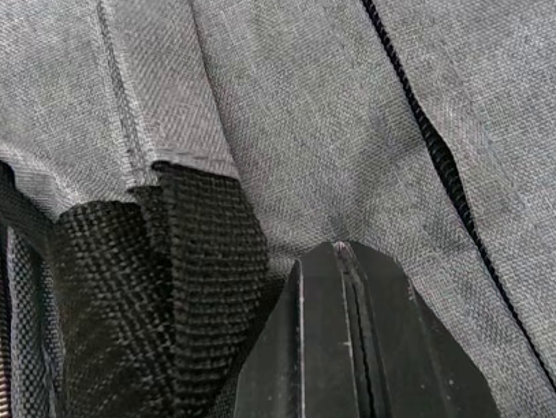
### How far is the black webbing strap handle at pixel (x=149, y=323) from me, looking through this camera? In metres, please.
0.078 m.

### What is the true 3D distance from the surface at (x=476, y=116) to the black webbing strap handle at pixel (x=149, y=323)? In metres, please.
0.066 m.

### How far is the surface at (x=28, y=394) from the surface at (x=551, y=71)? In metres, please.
0.108 m.

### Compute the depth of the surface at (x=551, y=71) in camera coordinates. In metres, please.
0.093 m.

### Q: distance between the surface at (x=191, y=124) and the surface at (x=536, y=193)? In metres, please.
0.061 m.

